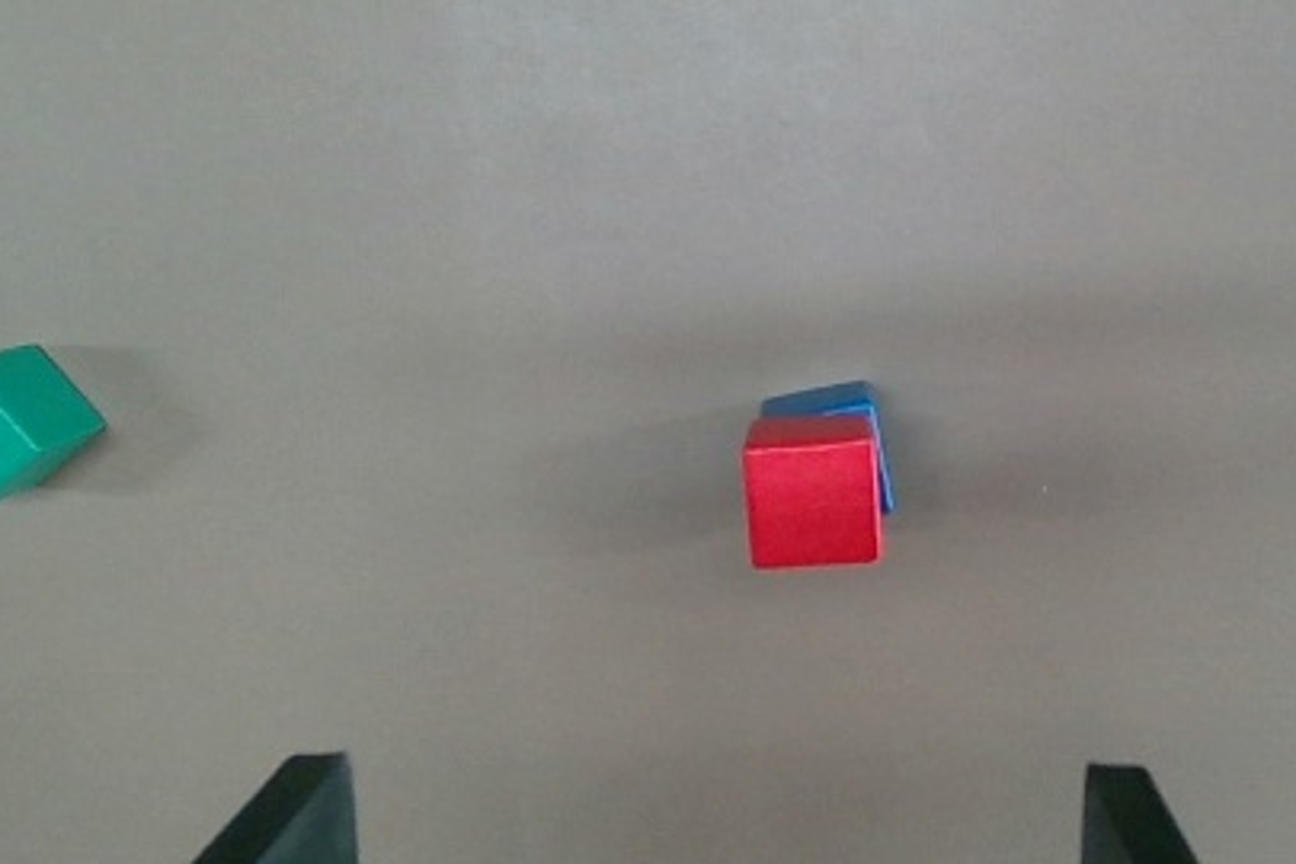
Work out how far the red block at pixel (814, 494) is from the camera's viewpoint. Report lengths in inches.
18.2 in
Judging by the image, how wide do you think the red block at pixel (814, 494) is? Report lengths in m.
0.049 m
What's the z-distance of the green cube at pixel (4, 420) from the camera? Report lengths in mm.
510 mm
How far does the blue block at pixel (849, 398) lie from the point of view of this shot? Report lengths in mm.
525 mm
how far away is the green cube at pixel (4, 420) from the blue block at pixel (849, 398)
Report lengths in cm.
35.2 cm
